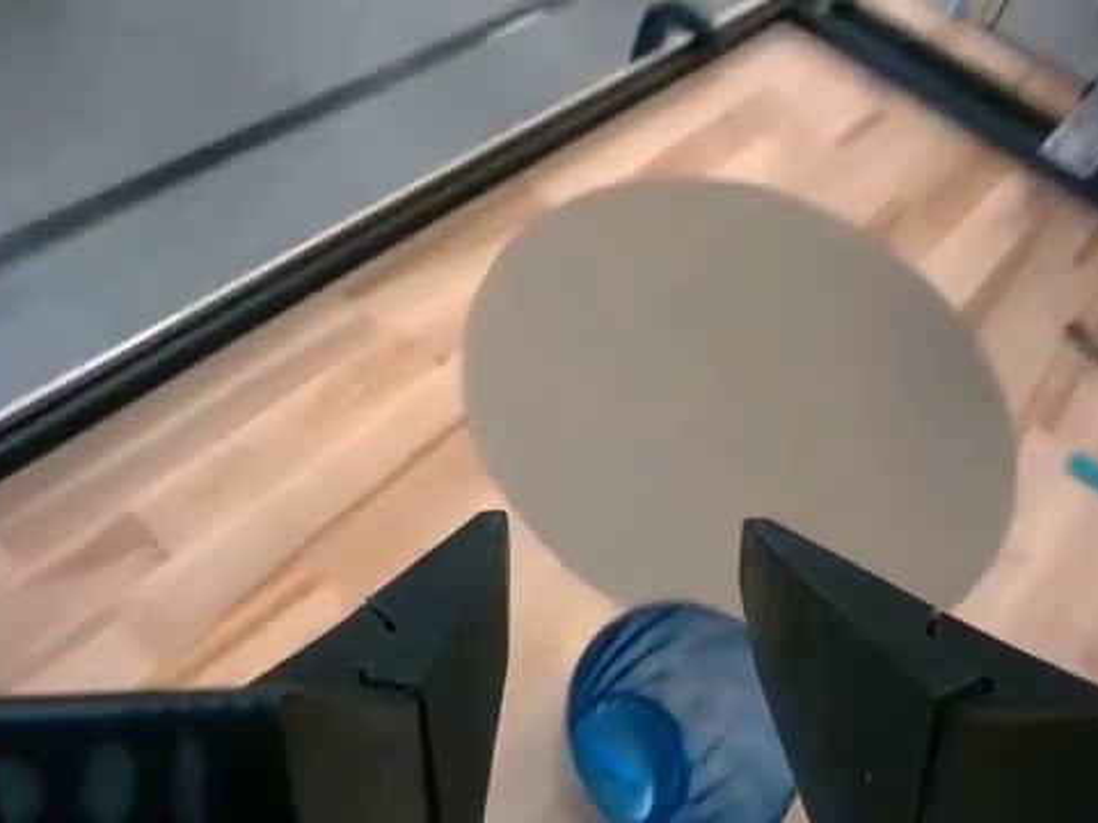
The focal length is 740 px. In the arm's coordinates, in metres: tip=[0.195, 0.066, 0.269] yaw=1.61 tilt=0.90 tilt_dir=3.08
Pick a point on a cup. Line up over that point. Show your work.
Cup: at (630, 714)
Going straight down, the gripper lands at: (516, 763)
Offset right in the image ≈ 0.052 m
Offset up in the image ≈ 0.021 m
Image right, in the arm's axes = (cos(yaw), sin(yaw)) = (cos(1.61), sin(1.61)) = (-0.039, 0.999)
Image up, in the arm's axes = (-sin(yaw), cos(yaw)) = (-0.999, -0.039)
Move = offset right · image right + offset up · image up = 0.052 · (-0.039, 0.999) + 0.021 · (-0.999, -0.039) = (-0.023, 0.051) m
Target = tip + move = (0.195, 0.066) + (-0.023, 0.051) = (0.172, 0.117) m
Distance to move = √((-0.023)² + 0.051²) = 0.056 m
Lined up before moving (within 0.02 m)? 0.056 ≥ 0.02, so no
